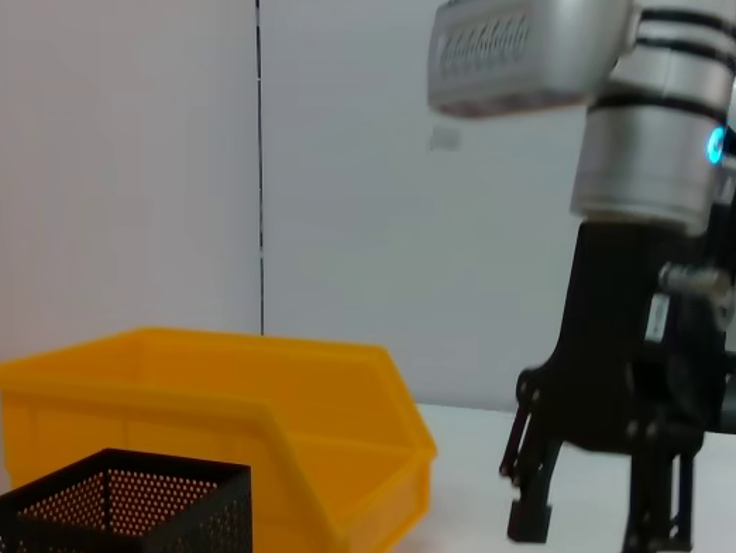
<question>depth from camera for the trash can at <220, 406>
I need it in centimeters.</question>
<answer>About 40.7 cm.</answer>
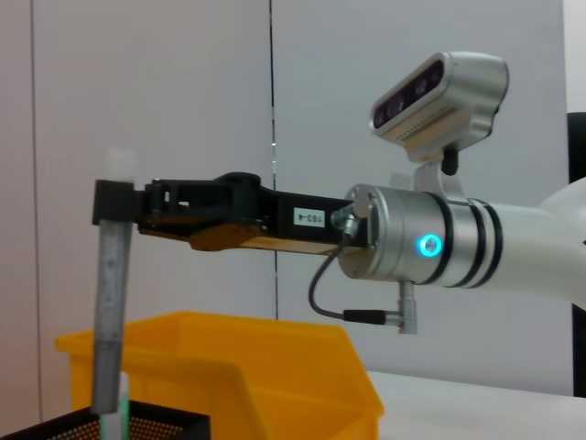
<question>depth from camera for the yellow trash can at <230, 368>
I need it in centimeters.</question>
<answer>About 34.2 cm.</answer>
